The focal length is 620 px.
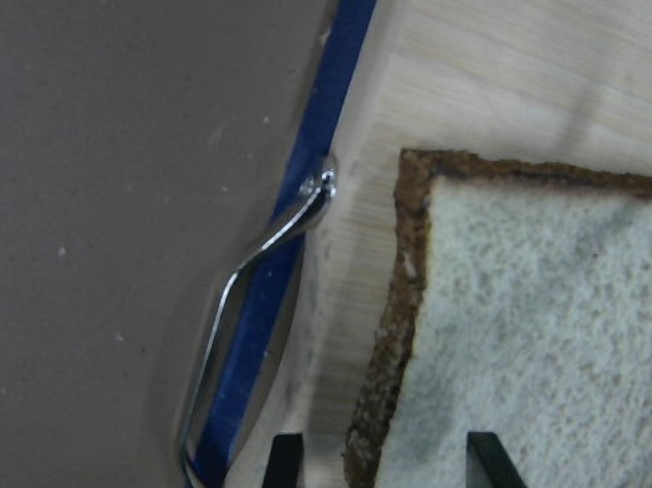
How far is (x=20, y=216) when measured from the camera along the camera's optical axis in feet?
0.452

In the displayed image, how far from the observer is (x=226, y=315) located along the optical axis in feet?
0.521

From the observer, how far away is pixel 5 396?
0.499 feet

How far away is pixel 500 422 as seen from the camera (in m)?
0.160

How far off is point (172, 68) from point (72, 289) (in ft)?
0.186

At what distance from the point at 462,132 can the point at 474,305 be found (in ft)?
0.133

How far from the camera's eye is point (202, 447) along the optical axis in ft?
0.562

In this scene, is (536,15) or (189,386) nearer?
(536,15)

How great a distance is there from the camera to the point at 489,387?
15.5 cm

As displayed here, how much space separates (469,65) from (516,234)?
4.0 centimetres

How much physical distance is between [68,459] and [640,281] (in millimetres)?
155

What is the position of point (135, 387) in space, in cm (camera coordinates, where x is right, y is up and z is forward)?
(-4.9, -3.7, 16.0)

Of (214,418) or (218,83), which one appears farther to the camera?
(214,418)

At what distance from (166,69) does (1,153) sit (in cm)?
3.9

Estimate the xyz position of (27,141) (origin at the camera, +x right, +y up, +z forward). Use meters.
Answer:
(-0.063, 0.022, 0.132)

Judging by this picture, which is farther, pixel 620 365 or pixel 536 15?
pixel 620 365

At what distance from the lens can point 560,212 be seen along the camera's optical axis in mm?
141

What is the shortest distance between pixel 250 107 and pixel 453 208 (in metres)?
0.051

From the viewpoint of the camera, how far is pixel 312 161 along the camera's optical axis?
151 mm

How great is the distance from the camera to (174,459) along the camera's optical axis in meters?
0.171

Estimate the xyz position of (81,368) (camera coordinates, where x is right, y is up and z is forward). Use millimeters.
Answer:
(-60, -31, 155)
